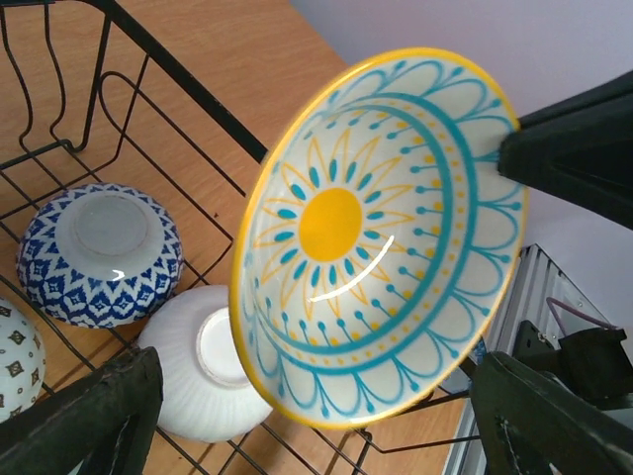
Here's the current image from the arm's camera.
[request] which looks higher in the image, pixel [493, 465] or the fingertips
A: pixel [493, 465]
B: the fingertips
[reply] B
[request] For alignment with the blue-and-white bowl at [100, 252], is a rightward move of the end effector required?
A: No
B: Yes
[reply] A
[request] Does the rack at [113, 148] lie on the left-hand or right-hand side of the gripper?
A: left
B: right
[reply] A
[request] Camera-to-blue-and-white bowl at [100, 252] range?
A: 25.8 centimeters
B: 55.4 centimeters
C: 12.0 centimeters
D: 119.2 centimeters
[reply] A
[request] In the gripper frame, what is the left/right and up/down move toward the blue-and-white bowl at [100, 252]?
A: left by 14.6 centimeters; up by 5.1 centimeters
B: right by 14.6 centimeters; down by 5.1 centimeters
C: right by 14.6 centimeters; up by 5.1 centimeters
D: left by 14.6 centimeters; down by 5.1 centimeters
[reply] D
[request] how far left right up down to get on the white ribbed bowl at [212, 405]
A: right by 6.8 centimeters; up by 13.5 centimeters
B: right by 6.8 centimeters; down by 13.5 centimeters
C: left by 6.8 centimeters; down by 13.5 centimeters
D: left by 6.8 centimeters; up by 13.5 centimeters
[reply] C
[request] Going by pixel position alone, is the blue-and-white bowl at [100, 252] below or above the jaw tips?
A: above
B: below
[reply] A
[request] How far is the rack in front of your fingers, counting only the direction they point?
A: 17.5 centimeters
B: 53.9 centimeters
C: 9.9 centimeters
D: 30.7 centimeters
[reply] D
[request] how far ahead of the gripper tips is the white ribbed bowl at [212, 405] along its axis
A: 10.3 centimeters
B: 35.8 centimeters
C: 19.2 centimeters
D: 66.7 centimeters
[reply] A
